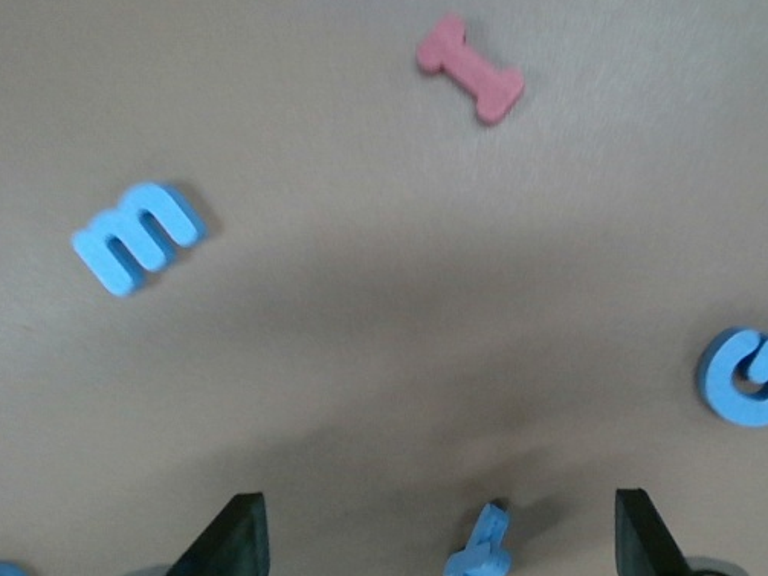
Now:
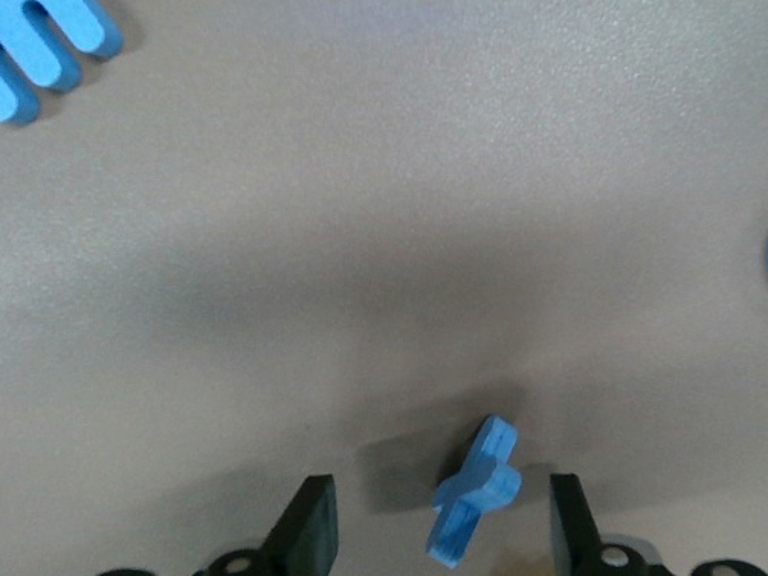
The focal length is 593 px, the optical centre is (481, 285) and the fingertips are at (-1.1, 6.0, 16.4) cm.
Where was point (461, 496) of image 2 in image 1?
[465, 570]
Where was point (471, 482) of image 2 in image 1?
[473, 558]
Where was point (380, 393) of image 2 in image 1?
[403, 487]
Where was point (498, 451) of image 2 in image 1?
[494, 534]
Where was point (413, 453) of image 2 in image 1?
[428, 532]
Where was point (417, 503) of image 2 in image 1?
[433, 573]
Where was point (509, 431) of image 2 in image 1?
[502, 518]
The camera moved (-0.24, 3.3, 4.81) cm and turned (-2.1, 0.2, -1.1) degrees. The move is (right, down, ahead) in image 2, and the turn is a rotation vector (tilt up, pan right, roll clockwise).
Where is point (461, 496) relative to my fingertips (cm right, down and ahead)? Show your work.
Same point in image 1: (465, 570)
Lens distortion: small
Corrected for the turn = (465, 570) rotated by (2.1, -0.2, 1.1) degrees = (458, 543)
Shift in y = 543 - 496 = 47 px
Pixels from centre = 543 - 285 = 258 px
Depth = (focal length × move down - pixels from centre × move ahead) / shift = (593 × 3.3 - 258 × 4.81) / 47 = (1956.9 - 1240.98) / 47 = 715.92 / 47 = 15.2 cm
Right of the camera = (x - centre x) × depth / focal length = (461 - 481) × 15.2 / 593 = -0.5 cm
Down from the camera = (y - centre y) × depth / focal length = (496 - 285) × 15.2 / 593 = 5.4 cm
Offset = (right, down, depth) - fingertips = (-0.5, 5.4, 15.2) - (-1.1, 6.0, 16.4) = (0.6, -0.6, -1.2) cm
Between the fingers? yes
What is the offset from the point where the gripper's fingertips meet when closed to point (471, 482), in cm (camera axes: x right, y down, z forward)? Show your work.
Same point in image 1: (473, 558)
Lens distortion: small
Corrected for the turn = (473, 558) rotated by (2.1, -0.2, 1.1) degrees = (466, 532)
Shift in y = 532 - 482 = 50 px
Pixels from centre = 532 - 285 = 247 px
Depth = (focal length × move down - pixels from centre × move ahead) / shift = (593 × 3.3 - 247 × 4.81) / 50 = (1956.9 - 1188.07) / 50 = 768.83 / 50 = 15.4 cm
Right of the camera = (x - centre x) × depth / focal length = (471 - 481) × 15.4 / 593 = -0.3 cm
Down from the camera = (y - centre y) × depth / focal length = (482 - 285) × 15.4 / 593 = 5.1 cm
Offset = (right, down, depth) - fingertips = (-0.3, 5.1, 15.4) - (-1.1, 6.0, 16.4) = (0.8, -0.9, -1.0) cm
Between the fingers? yes
